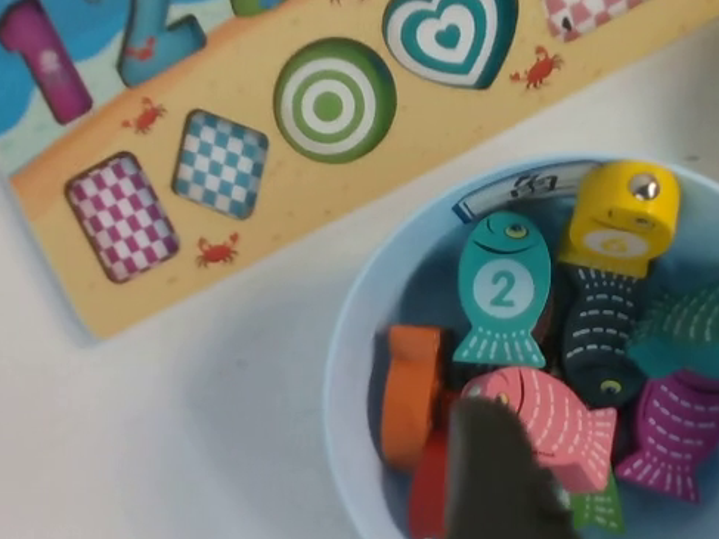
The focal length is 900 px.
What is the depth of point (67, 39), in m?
0.271
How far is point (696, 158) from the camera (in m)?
0.252
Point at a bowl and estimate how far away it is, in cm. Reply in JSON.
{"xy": [349, 358], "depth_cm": 22.5}
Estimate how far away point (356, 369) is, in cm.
23.1
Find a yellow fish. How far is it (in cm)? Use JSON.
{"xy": [622, 210], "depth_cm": 20.5}
